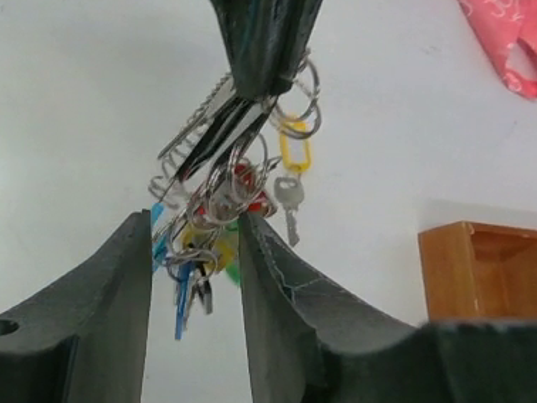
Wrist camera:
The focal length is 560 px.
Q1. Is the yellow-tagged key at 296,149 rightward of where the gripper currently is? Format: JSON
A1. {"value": true}

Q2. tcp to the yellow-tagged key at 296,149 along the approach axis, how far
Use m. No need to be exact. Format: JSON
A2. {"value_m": 0.20}

